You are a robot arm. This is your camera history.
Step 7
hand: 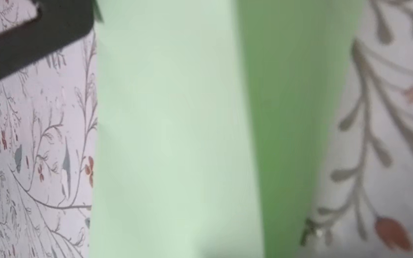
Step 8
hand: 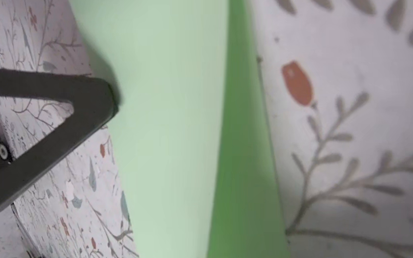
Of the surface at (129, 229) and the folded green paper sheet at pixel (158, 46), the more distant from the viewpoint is the surface at (129, 229).
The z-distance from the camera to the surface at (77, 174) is 22.6 centimeters.
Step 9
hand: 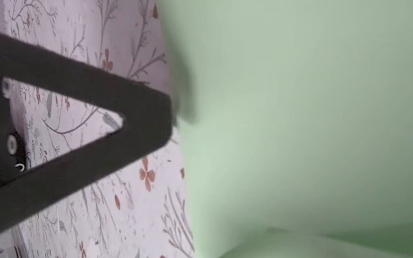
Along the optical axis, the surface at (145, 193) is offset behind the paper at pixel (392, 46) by 9.0 centimeters.
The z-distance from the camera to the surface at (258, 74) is 8.1 centimeters.
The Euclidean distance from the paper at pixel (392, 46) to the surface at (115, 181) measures 15.0 centimeters.
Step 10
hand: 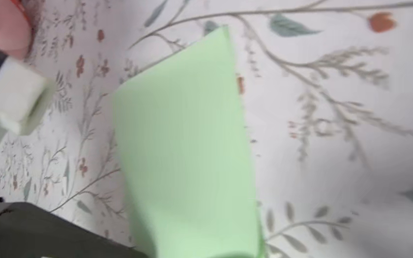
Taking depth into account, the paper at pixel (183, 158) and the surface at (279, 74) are 6.7 centimeters apart.
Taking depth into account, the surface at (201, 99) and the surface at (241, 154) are 3.6 centimeters apart.
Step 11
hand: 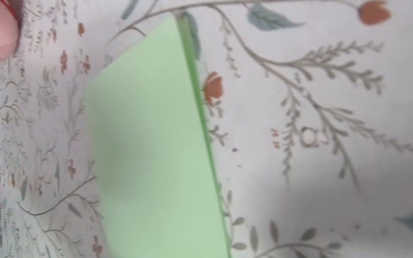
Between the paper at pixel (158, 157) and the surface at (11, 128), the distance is 31.7 centimeters.
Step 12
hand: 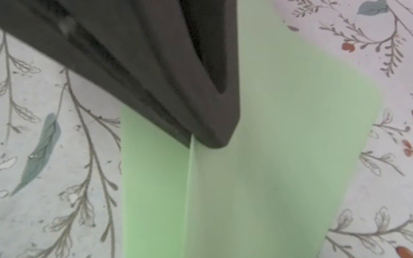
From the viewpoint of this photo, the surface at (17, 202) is 11.2 centimeters away.
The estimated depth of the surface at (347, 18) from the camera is 22.9 centimeters.
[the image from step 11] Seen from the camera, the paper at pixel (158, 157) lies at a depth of 16.2 centimeters.
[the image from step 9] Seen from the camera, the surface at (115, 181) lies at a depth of 17.7 centimeters.
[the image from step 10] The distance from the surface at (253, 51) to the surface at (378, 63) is 5.1 centimeters.
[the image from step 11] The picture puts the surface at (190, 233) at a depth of 14.4 centimeters.
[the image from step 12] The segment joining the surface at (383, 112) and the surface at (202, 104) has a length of 14.1 centimeters.
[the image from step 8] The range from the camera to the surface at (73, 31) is 15.9 centimeters.
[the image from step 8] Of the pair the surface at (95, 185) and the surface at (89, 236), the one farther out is the surface at (89, 236).
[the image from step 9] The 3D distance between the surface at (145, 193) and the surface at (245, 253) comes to 6.7 centimeters.
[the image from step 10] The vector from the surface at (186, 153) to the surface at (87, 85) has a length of 13.1 centimeters.
